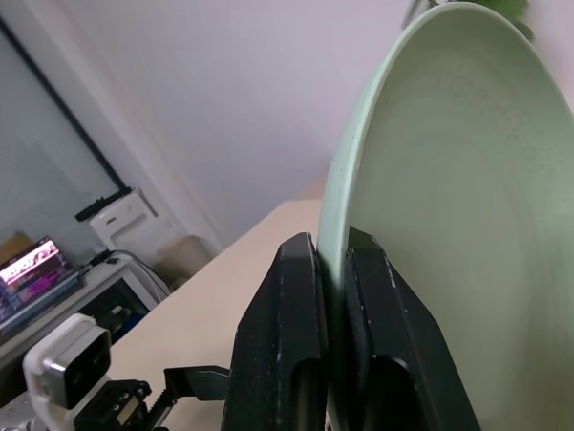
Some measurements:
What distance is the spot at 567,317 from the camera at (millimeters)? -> Close to 173mm.
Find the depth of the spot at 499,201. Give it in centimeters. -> About 17cm.
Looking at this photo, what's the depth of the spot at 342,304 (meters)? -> Its depth is about 0.07m.
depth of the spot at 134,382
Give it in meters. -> The spot at 134,382 sits about 0.29m away.
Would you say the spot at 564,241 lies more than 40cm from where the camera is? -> no
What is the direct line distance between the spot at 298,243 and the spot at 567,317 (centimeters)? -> It comes to 16cm.
